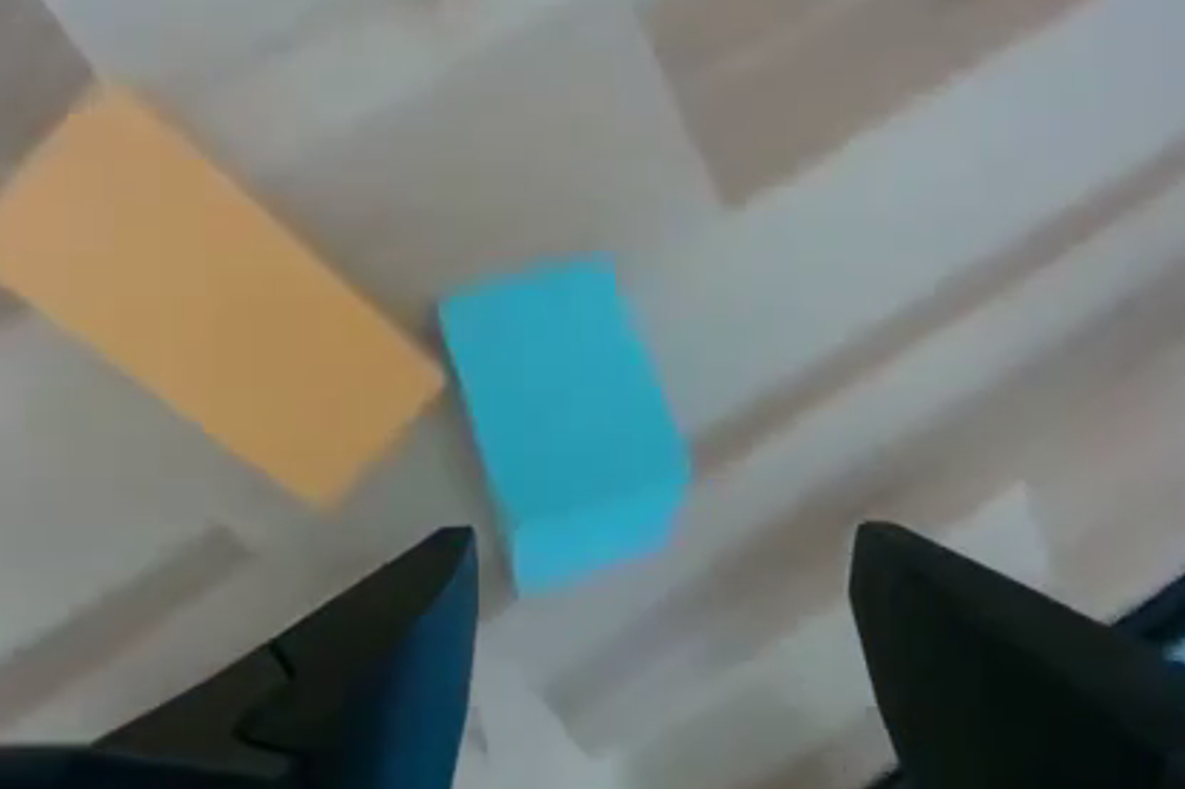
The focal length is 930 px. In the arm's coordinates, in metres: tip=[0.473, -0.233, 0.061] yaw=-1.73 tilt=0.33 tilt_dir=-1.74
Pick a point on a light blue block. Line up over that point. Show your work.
Light blue block: at (585, 457)
Spot straight below the gripper: (582, 472)
Error right in the picture ≈ 0.001 m
Error up in the picture ≈ 0.002 m
Picture right, in the arm's axes = (cos(yaw), sin(yaw)) = (cos(-1.73), sin(-1.73)) = (-0.159, -0.987)
Picture up, in the arm's axes = (-sin(yaw), cos(yaw)) = (0.987, -0.159)
Move = error right × picture right + error up × picture up = 0.001 × (-0.159, -0.987) + 0.002 × (0.987, -0.159) = (0.002, -0.001) m
Target = tip + move = (0.473, -0.233) + (0.002, -0.001) = (0.475, -0.234) m
Distance to move = √(0.002² + (-0.001)²) = 0.002 m
Lined up before moving (within 0.02 m)? 0.002 < 0.02, so yes
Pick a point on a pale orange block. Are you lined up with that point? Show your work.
Pale orange block: at (123, 237)
Spot straight below the gripper: (582, 472)
Error right in the picture ≈ -0.058 m
Error up in the picture ≈ 0.036 m
Picture right, in the arm's axes = (cos(yaw), sin(yaw)) = (cos(-1.73), sin(-1.73)) = (-0.159, -0.987)
Picture up, in the arm's axes = (-sin(yaw), cos(yaw)) = (0.987, -0.159)
Move = error right × picture right + error up × picture up = -0.058 × (-0.159, -0.987) + 0.036 × (0.987, -0.159) = (0.045, 0.052) m
Target = tip + move = (0.473, -0.233) + (0.045, 0.052) = (0.518, -0.181) m
Distance to move = √(0.045² + 0.052²) = 0.069 m
Lined up (within 0.02 m)? 0.069 ≥ 0.02, so no
